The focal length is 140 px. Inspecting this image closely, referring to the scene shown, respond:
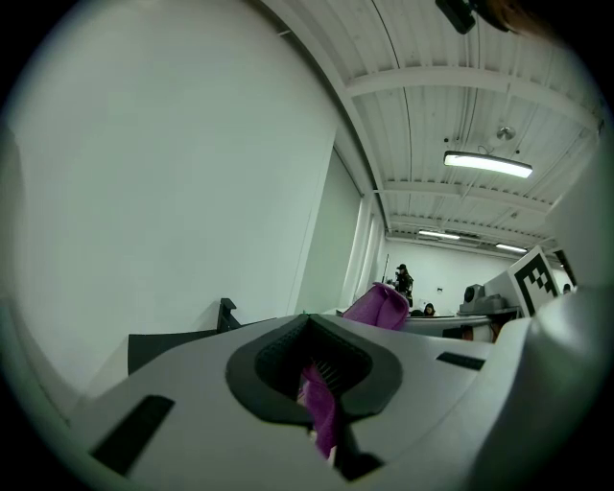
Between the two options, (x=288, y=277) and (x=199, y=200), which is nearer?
(x=199, y=200)

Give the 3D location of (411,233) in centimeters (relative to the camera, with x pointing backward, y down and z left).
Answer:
(-396.7, -36.8, -322.5)

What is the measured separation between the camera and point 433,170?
177.5 cm

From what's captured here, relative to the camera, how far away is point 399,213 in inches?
142.11

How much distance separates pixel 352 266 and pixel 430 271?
3313mm

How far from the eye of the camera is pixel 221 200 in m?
0.56

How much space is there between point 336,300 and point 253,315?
1.74 metres

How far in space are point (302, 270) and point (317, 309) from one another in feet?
3.01

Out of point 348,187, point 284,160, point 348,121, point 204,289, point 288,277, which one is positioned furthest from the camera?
point 348,187

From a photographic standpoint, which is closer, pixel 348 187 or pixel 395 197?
pixel 348 187

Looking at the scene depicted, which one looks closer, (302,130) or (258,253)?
(258,253)

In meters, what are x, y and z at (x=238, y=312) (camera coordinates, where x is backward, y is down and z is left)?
(-0.693, 0.360, 0.372)

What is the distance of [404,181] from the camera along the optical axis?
2334mm

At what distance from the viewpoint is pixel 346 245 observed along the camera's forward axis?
225.2cm

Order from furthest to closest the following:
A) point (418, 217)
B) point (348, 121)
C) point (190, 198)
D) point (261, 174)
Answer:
point (418, 217) → point (348, 121) → point (261, 174) → point (190, 198)

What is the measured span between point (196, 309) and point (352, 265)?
2328 mm

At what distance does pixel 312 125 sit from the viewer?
3.094 ft

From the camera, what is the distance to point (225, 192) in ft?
1.87

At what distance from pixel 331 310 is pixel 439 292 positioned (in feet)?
13.03

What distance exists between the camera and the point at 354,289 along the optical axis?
241.5cm

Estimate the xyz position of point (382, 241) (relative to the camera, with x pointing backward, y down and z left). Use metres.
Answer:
(-4.168, -0.125, -2.288)

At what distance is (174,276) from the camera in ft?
1.44

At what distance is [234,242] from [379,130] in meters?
2.15
